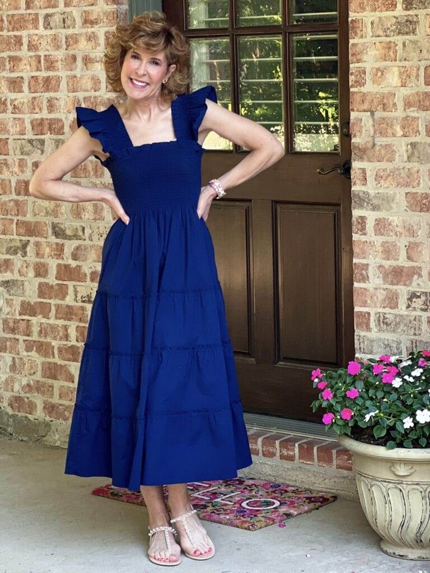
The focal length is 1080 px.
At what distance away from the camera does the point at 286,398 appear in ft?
15.6

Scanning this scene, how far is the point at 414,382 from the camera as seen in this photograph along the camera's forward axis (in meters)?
3.65

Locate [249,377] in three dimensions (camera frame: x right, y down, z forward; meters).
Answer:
(0.16, 0.41, 4.87)

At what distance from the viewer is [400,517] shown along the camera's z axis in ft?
11.7

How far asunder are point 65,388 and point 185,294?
5.77 ft

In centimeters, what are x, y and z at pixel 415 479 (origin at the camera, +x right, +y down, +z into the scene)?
(66, 63, 354)

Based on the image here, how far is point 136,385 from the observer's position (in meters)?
3.57

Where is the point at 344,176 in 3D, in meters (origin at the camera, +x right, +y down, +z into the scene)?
(0.53, -0.45, 4.43)

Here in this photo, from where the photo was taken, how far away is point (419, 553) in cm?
366

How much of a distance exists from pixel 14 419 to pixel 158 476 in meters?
2.06

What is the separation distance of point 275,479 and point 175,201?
1463mm

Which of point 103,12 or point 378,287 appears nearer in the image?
point 378,287

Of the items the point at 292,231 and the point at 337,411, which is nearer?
the point at 337,411

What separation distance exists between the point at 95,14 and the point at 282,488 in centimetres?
224

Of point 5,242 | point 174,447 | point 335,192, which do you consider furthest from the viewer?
point 5,242

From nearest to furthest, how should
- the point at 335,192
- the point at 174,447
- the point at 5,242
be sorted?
the point at 174,447
the point at 335,192
the point at 5,242

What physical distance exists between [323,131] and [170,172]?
3.71 feet

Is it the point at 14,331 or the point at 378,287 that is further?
the point at 14,331

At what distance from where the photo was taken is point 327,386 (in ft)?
12.3

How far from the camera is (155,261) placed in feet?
11.7

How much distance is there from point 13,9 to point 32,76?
334mm

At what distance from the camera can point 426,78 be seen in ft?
12.7

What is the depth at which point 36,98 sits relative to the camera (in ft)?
16.7
